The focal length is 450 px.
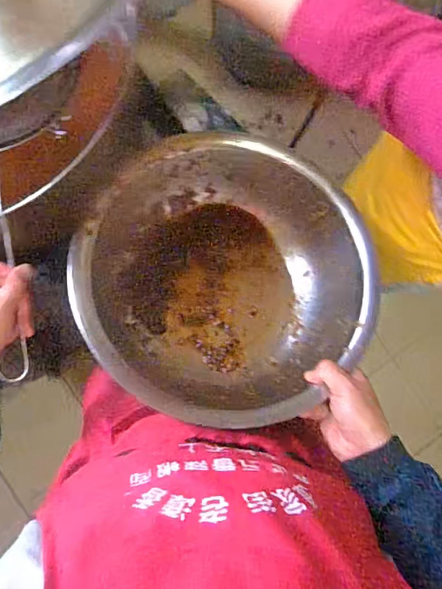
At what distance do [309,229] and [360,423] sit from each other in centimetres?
25.4

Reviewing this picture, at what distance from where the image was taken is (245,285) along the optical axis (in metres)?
0.599

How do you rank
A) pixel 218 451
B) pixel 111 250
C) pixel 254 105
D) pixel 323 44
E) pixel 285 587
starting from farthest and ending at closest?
pixel 254 105 > pixel 111 250 > pixel 323 44 > pixel 218 451 > pixel 285 587

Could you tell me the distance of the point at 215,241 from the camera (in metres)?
0.602

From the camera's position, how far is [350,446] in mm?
451

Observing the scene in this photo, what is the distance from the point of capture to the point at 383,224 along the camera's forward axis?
667mm

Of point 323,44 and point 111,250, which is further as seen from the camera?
point 111,250

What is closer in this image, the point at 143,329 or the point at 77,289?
the point at 77,289

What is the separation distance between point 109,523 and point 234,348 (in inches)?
11.73

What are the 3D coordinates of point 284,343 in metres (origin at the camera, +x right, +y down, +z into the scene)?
(0.081, 0.062, 0.580)

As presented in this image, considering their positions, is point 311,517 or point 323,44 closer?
point 311,517

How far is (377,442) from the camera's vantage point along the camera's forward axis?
0.439 m

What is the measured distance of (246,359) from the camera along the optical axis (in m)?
0.567

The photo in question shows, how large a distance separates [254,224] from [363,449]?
0.309 metres

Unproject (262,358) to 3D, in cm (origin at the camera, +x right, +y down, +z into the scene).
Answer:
(5.2, 8.0, 56.8)

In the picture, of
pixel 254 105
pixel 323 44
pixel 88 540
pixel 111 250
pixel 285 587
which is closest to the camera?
pixel 285 587

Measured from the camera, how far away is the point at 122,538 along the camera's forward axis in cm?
28.5

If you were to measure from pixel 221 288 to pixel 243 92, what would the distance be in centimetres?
106.0

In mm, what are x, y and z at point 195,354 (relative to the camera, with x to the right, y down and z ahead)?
(-32, 74, 563)

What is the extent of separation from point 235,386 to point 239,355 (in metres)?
0.039

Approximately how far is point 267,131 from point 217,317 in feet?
3.490

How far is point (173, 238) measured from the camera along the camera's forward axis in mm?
589

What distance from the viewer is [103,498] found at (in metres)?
0.331
